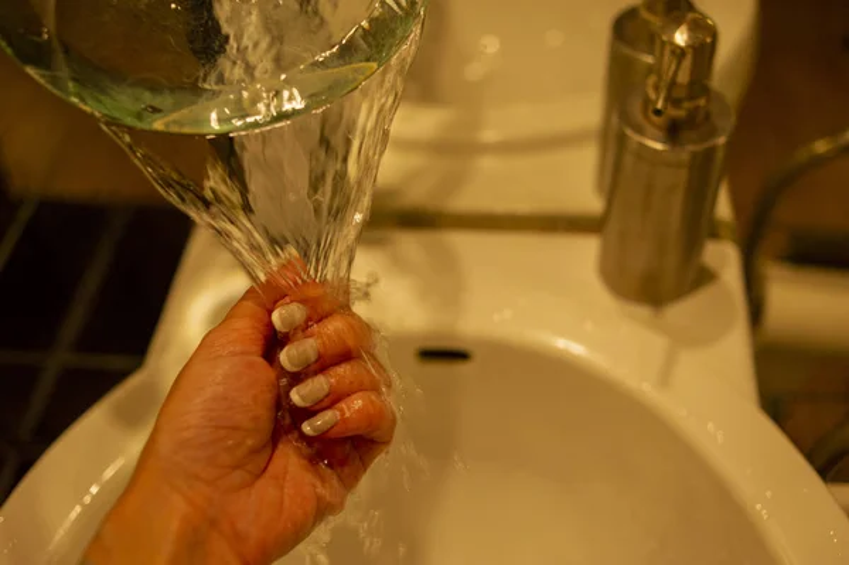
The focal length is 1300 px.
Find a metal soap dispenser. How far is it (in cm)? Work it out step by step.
Location: (667, 169)
Endpoints: (641, 302), (692, 10)
Apparent span = √((692 − 641)² + (302 − 10)²) = 296 px
Real span ≈ 16.8 cm
Depth = focal length × real span / apparent span = 1300 × 16.8 / 296 = 73.8 cm
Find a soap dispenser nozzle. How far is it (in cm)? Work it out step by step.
Location: (682, 70)
Endpoints: (671, 126), (694, 10)
Apparent span = √((694 − 671)² + (126 − 10)²) = 118 px
Real span ≈ 6.4 cm
Depth = focal length × real span / apparent span = 1300 × 6.4 / 118 = 70.5 cm
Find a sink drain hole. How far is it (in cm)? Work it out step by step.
Location: (443, 354)
Endpoints: (418, 354), (470, 356)
Apparent span = √((470 − 418)² + (356 − 354)²) = 52 px
Real span ≈ 3.2 cm
Depth = focal length × real span / apparent span = 1300 × 3.2 / 52 = 80.0 cm
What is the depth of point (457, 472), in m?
0.818
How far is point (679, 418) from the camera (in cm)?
73.4
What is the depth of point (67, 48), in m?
0.587
